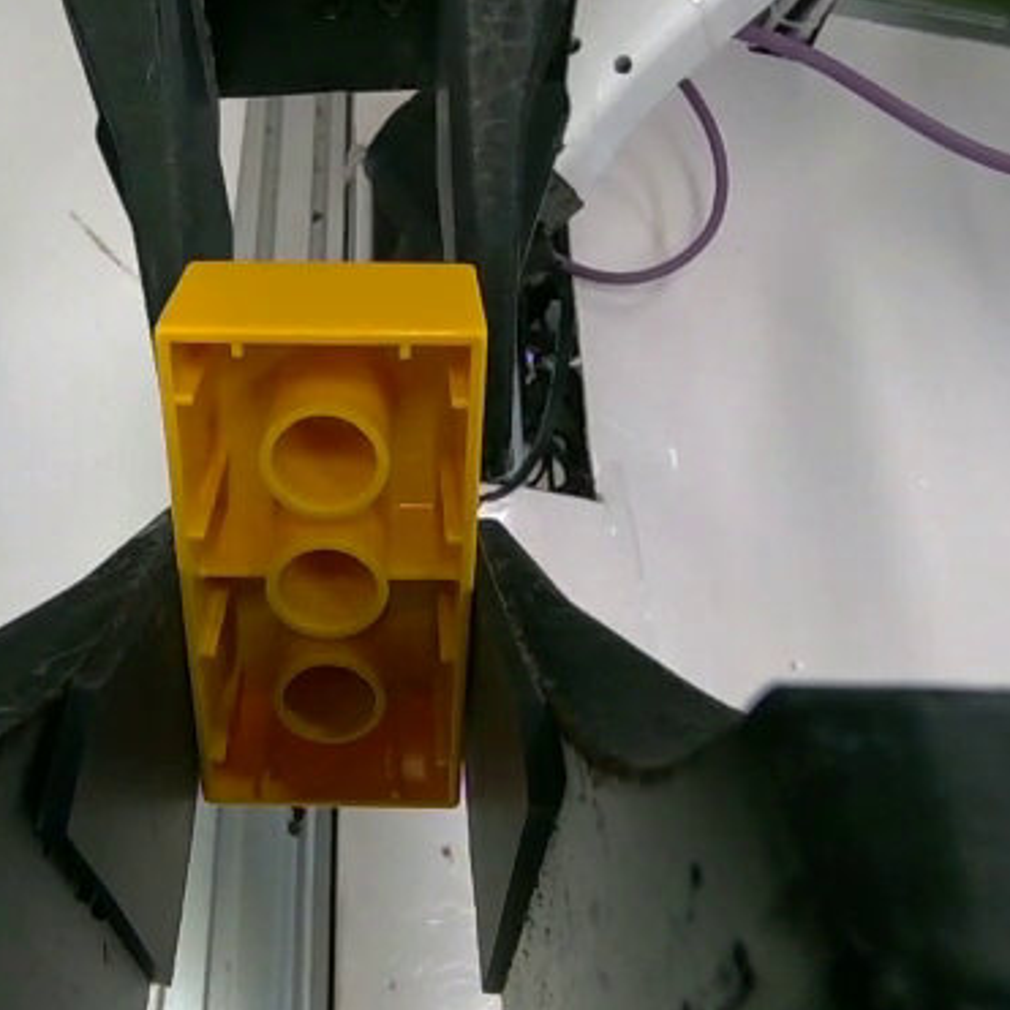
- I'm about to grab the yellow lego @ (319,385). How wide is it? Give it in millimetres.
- about 32 mm
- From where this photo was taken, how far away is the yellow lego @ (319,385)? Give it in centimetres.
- about 11 cm
